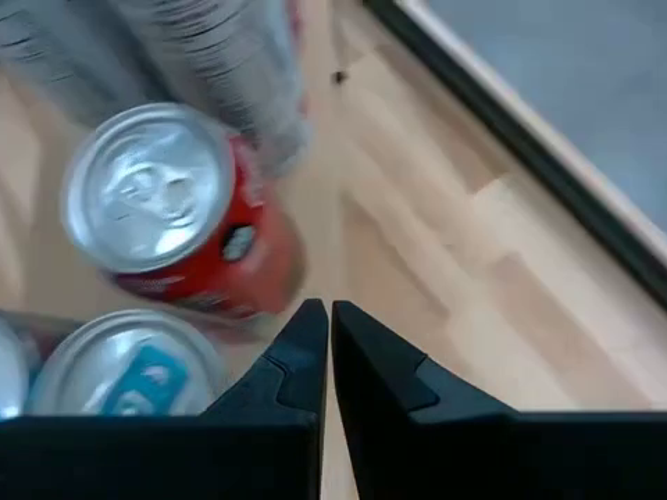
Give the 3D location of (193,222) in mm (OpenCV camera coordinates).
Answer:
(-41, -8, 129)

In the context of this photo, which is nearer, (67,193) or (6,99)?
(67,193)

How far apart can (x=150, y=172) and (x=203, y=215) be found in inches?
0.89

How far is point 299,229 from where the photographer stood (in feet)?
0.838

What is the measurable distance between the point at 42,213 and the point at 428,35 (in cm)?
36.3

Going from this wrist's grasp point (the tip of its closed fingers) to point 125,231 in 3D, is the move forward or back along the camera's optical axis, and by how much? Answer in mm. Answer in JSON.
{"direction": "forward", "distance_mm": 20}

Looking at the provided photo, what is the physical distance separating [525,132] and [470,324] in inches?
6.66

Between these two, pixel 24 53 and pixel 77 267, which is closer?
pixel 24 53

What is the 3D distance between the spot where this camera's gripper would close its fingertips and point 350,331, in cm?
2.3

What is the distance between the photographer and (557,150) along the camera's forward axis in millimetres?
389

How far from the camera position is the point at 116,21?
6.62 inches

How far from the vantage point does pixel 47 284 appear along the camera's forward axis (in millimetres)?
261

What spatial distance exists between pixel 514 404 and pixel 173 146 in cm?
32.8

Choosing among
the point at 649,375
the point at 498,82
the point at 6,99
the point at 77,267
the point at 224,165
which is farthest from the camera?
the point at 6,99

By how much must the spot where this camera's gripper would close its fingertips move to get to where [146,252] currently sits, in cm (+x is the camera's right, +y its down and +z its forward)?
(-5.5, -1.7, 1.8)

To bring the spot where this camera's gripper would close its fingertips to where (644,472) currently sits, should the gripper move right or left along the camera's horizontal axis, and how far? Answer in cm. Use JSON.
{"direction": "right", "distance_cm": 2.4}

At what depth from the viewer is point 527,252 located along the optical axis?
0.384 metres

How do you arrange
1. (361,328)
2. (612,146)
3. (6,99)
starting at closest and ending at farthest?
(361,328) < (6,99) < (612,146)

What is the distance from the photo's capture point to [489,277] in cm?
38.3

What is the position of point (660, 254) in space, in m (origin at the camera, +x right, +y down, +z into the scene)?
(0.246, 0.004, 0.362)

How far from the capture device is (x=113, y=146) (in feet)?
0.448

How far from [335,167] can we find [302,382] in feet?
0.676

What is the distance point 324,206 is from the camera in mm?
257

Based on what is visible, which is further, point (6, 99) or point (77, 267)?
point (6, 99)

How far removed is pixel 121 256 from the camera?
12.9cm

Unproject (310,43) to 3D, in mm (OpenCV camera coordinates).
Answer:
(-15, -130, 284)

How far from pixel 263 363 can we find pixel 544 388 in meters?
0.345
